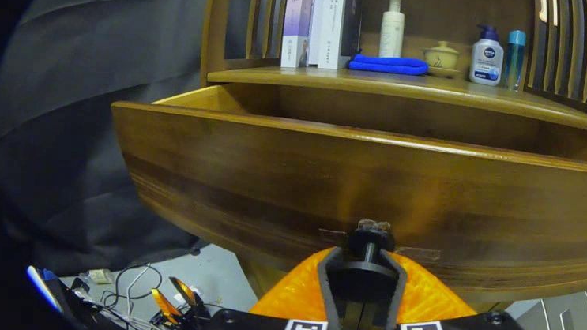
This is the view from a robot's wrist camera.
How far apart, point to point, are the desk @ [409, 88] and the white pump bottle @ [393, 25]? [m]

approximately 0.279 m

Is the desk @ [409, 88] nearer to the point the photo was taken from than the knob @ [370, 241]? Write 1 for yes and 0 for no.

0

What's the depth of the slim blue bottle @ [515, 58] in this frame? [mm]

approximately 313 mm

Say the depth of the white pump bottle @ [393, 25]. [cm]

approximately 38.8 cm

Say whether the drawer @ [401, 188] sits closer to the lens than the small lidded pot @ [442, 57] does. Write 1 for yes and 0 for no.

1

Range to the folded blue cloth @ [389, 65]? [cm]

approximately 37.8 cm

